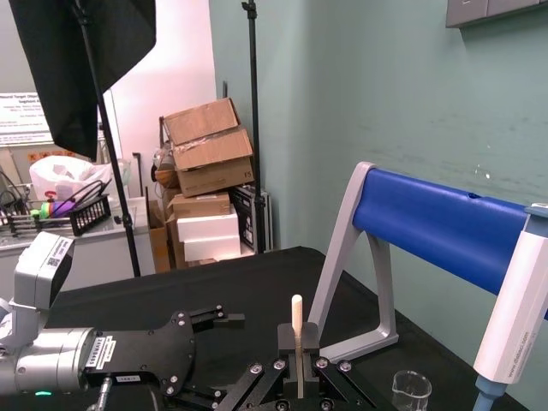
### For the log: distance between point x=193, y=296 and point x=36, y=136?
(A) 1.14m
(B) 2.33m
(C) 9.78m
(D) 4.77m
(B)

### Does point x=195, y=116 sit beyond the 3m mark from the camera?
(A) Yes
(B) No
(B)

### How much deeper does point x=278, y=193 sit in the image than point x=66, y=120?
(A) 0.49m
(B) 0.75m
(B)

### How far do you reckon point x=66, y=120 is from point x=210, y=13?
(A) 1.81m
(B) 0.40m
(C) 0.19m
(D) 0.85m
(A)

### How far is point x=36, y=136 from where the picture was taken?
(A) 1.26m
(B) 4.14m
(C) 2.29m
(C)

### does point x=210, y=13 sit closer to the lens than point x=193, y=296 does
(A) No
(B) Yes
(A)

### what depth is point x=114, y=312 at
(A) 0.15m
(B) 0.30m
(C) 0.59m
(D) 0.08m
(C)

